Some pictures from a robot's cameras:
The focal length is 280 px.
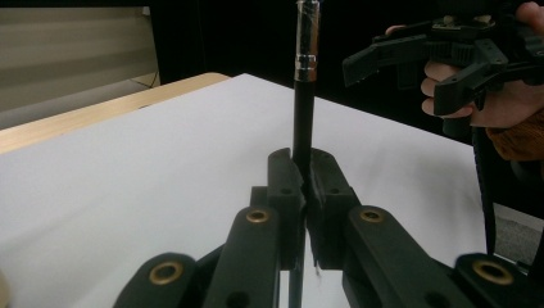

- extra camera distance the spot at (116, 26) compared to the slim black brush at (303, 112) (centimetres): 136.9
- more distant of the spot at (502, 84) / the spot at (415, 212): spot at (415, 212)
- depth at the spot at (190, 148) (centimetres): 37.3
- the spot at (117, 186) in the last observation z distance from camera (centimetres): 29.6
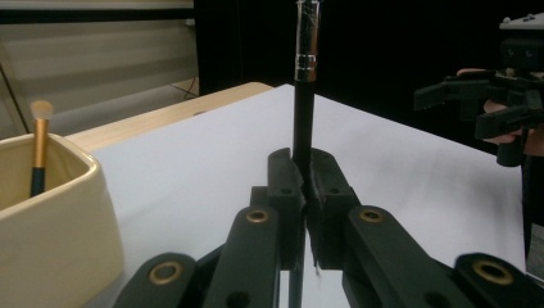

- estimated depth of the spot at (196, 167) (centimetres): 37.6
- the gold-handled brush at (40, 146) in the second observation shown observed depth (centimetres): 20.0
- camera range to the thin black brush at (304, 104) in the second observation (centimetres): 8.9
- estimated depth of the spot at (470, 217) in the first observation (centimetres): 32.3
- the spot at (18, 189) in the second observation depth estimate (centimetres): 20.7
